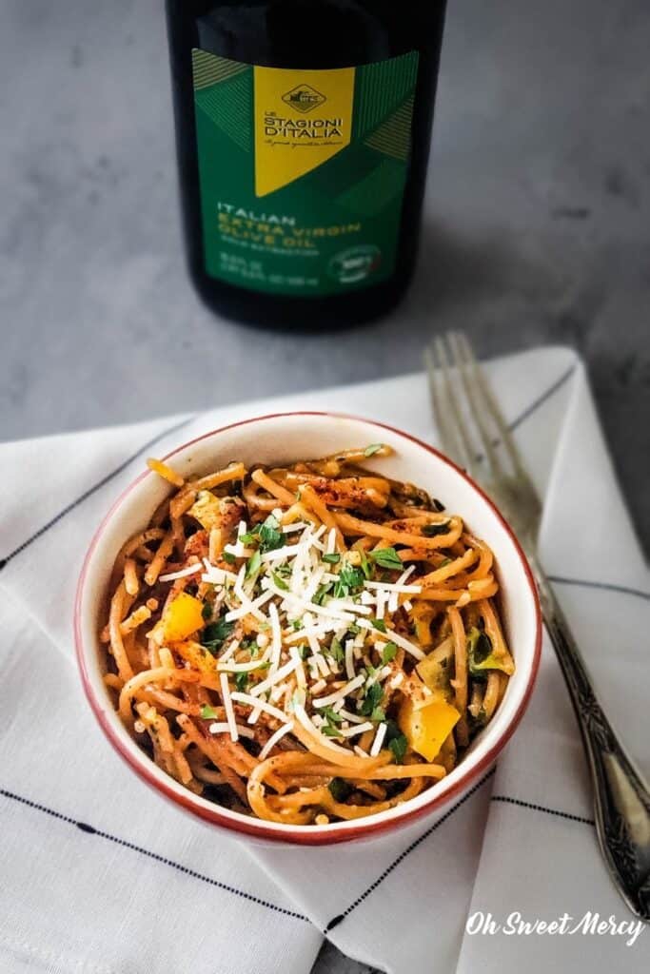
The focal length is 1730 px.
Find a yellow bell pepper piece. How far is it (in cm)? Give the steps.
Pixel: (427, 726)
Edge pixels: (404, 734), (459, 714)
Size in pixels = sqrt((459 - 404)**2 + (734 - 714)**2) = 59 px
Actual size ~ 1.7 cm
Distance = focal length * actual size / size in pixels = 1730 * 1.7 / 59 = 49.8 cm
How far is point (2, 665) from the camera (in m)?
0.555
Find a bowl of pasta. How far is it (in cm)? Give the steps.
Pixel: (309, 627)
Edge pixels: (79, 596), (535, 658)
Size in pixels = sqrt((535 - 79)**2 + (658 - 596)**2) = 460 px
Actual size ~ 13.6 cm
Distance = focal length * actual size / size in pixels = 1730 * 13.6 / 460 = 51.1 cm
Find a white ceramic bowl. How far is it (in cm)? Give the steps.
Pixel: (278, 452)
Edge pixels: (90, 550), (539, 647)
Size in pixels = sqrt((539 - 90)**2 + (647 - 550)**2) = 459 px
Actual size ~ 14.0 cm
Distance = focal length * actual size / size in pixels = 1730 * 14.0 / 459 = 52.8 cm
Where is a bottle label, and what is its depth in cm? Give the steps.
Pixel: (303, 172)
Edge pixels: (291, 293), (313, 71)
Size in pixels = sqrt((313 - 291)**2 + (293 - 71)**2) = 223 px
Actual size ~ 7.8 cm
Distance = focal length * actual size / size in pixels = 1730 * 7.8 / 223 = 60.5 cm
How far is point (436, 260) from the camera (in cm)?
72.2
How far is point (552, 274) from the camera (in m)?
0.725
